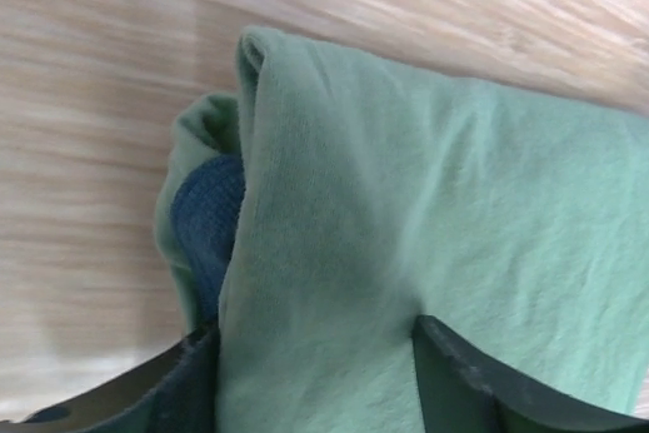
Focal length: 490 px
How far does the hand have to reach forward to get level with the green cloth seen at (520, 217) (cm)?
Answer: 2.7 centimetres.
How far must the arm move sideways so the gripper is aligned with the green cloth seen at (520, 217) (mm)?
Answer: 61 millimetres right.
